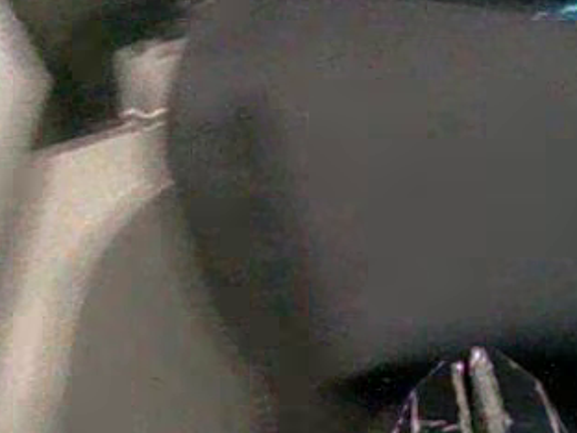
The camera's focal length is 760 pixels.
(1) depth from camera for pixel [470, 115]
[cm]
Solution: 12.8 cm
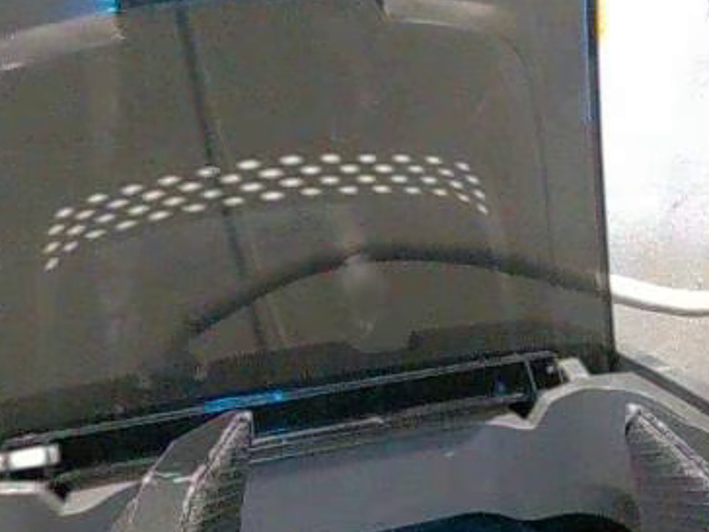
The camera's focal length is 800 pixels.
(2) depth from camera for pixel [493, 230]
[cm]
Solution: 51.5 cm
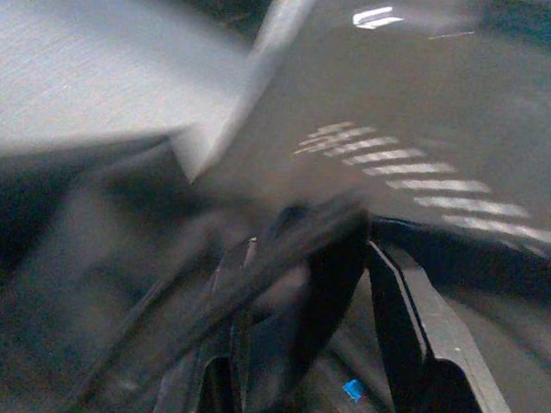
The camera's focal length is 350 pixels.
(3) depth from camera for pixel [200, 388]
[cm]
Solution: 6.3 cm
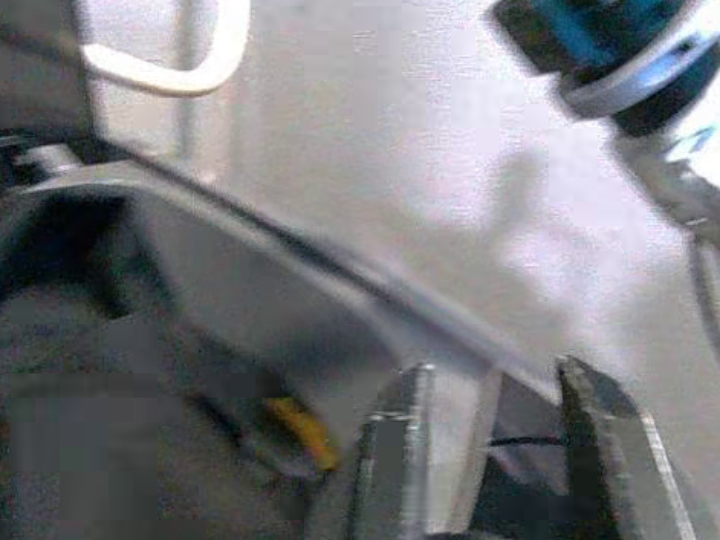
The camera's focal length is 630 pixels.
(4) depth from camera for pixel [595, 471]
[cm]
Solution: 7.5 cm
